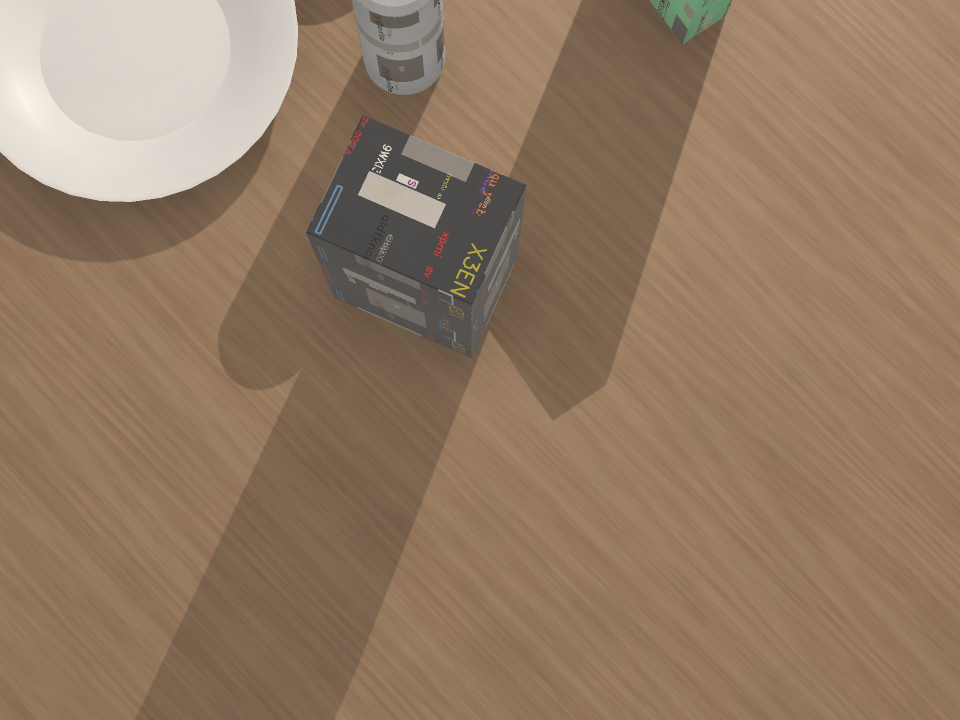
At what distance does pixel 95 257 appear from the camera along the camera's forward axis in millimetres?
922

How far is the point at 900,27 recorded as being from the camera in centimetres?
95.2

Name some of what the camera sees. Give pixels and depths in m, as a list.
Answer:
- box (418,235): 0.759 m

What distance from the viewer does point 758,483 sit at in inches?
35.42

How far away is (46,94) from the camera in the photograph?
936mm

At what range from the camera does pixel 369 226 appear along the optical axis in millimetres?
760

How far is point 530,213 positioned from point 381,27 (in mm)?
164

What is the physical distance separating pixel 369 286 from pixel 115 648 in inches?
10.83

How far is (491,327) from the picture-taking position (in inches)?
36.06

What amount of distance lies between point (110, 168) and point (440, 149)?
26.3 cm

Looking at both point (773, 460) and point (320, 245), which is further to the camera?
point (773, 460)

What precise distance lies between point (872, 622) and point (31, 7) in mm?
665

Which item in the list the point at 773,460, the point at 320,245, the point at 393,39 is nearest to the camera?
the point at 320,245

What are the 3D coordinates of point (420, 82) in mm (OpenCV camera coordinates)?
(-38, -177, 922)

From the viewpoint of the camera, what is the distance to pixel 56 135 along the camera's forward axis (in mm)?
926

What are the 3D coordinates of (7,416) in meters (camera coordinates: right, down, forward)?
(-0.296, 0.035, 0.904)

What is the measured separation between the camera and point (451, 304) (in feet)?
2.542

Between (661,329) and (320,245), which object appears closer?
(320,245)
